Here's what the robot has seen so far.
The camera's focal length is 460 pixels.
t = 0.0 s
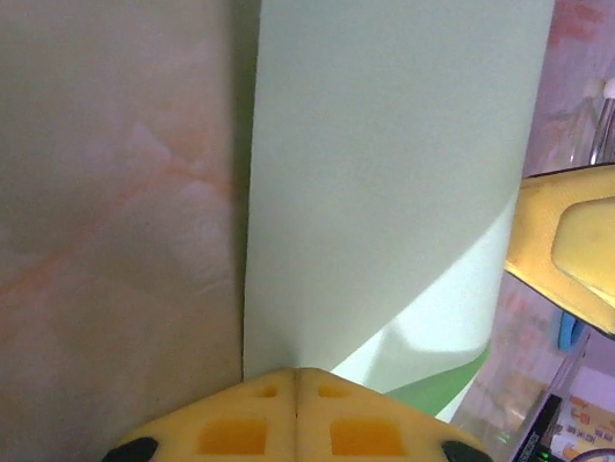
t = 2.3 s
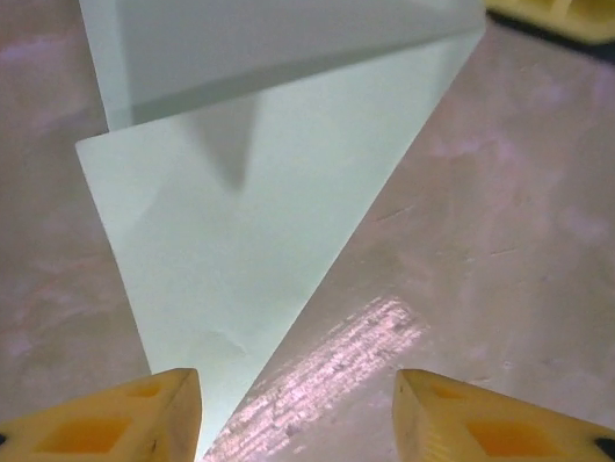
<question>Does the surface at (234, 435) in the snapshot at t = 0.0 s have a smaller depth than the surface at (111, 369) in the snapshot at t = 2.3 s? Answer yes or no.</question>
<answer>yes</answer>
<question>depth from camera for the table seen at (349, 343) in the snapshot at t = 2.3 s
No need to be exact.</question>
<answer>about 15 cm</answer>
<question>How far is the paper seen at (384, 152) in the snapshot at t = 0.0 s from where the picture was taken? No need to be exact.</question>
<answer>about 9 cm</answer>
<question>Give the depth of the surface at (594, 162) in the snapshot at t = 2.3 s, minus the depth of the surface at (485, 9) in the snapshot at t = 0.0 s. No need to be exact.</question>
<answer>11 cm</answer>
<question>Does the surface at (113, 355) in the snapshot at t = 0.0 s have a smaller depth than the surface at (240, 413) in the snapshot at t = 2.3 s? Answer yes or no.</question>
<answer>yes</answer>
